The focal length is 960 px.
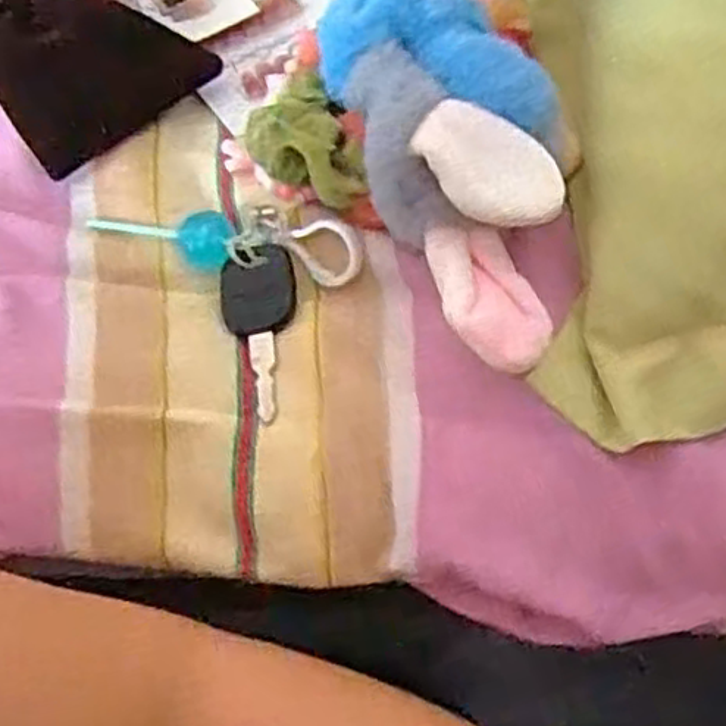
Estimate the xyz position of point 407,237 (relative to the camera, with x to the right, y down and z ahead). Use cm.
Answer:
(1.4, -4.0, 30.8)

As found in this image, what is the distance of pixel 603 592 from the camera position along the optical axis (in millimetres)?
312

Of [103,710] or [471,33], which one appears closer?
[103,710]

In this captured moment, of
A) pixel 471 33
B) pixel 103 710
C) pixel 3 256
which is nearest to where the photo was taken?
pixel 103 710

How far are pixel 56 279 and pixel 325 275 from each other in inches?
3.77

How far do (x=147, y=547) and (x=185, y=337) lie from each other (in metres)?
0.069

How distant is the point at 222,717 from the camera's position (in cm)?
29.2

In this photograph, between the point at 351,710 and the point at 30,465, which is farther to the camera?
the point at 30,465

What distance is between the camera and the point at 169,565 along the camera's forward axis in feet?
1.086

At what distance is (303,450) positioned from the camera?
318 millimetres

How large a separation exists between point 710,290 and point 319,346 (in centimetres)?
12.8

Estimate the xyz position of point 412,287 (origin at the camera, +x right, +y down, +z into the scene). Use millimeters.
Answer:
(17, -25, 319)

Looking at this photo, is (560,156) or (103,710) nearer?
(103,710)

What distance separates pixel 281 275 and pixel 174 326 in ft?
0.131

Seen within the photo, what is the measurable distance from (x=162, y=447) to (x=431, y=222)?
113 mm

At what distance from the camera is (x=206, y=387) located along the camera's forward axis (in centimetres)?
32.7

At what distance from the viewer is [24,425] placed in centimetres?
33.3

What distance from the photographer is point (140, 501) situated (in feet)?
1.078

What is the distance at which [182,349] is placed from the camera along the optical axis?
0.335 meters

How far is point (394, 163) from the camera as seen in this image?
29.7 cm

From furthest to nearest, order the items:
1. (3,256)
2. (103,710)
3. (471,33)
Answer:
(3,256), (471,33), (103,710)

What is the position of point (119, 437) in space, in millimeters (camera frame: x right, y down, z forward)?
(-77, 23, 328)

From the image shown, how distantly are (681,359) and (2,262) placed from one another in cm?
23.7
